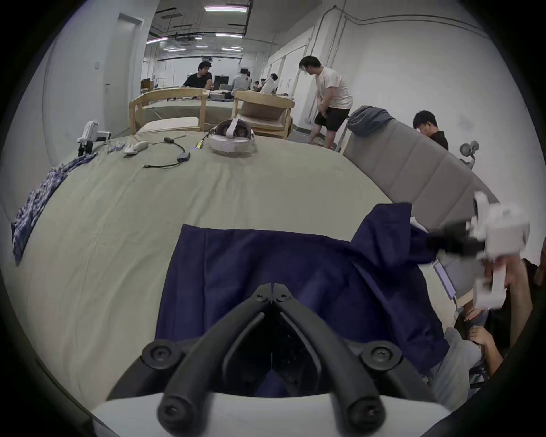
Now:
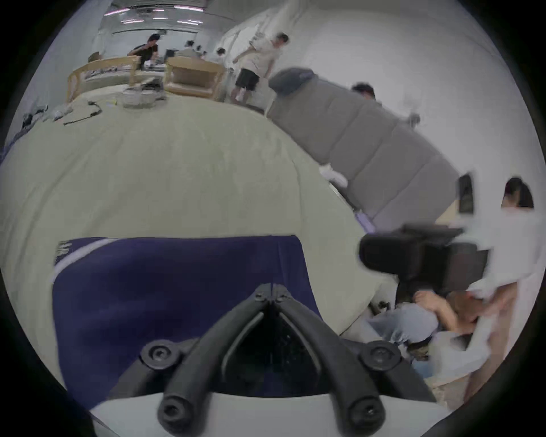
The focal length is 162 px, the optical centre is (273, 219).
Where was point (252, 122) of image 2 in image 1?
[340, 169]
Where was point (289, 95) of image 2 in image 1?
[368, 137]
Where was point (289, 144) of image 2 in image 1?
[377, 194]
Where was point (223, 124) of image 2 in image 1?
[323, 178]
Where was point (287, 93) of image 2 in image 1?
[366, 134]
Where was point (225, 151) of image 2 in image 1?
[342, 220]
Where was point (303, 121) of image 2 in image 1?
[385, 165]
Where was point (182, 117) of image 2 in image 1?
[285, 173]
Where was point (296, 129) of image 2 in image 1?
[378, 173]
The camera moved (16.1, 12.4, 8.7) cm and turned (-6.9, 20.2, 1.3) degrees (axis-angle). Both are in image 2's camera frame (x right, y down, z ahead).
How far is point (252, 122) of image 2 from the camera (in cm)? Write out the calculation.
Same point in image 1: (340, 169)
Lens distortion: too large to triangulate
Depth ≈ 69.6 cm
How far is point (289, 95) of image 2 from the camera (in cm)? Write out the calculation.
Same point in image 1: (368, 137)
Lens distortion: too large to triangulate
Depth ≈ 77.8 cm
